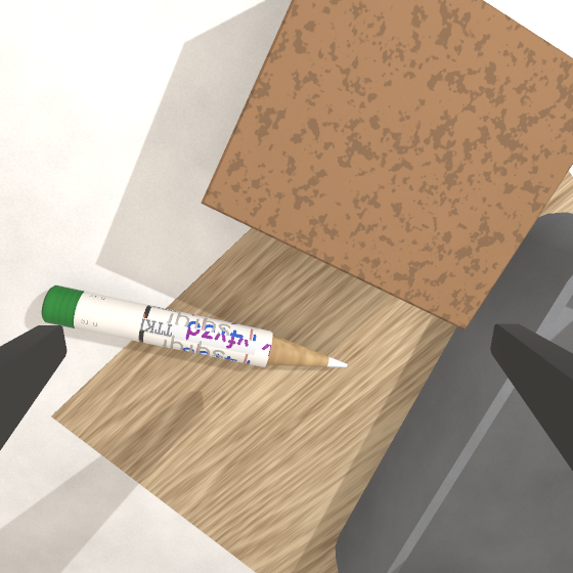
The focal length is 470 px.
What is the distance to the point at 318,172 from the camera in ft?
0.467

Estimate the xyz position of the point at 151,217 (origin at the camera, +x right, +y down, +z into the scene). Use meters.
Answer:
(-0.058, -0.030, 0.204)

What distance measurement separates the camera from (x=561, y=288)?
0.563 feet

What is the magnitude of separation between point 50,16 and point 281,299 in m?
0.144

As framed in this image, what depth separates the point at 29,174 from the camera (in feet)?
0.641

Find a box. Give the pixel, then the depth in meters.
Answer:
[402,144], 0.141 meters

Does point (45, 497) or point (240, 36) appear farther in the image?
point (45, 497)

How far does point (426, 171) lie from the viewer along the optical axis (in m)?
0.144

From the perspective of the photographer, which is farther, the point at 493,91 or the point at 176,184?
the point at 176,184

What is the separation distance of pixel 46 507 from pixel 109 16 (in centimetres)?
23.5

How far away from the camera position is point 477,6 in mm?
131

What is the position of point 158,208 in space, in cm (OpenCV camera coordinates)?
(-5.5, -3.4, 20.2)

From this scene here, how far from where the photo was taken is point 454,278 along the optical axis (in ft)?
0.510

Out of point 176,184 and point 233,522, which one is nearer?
point 176,184

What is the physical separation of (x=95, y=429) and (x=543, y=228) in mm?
227

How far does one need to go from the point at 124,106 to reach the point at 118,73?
0.49 inches

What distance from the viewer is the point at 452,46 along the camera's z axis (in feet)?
0.439

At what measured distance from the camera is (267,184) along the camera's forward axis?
14.3 centimetres

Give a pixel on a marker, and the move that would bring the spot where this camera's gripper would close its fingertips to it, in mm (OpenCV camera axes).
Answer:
(175, 329), offset (-46, 7, 92)
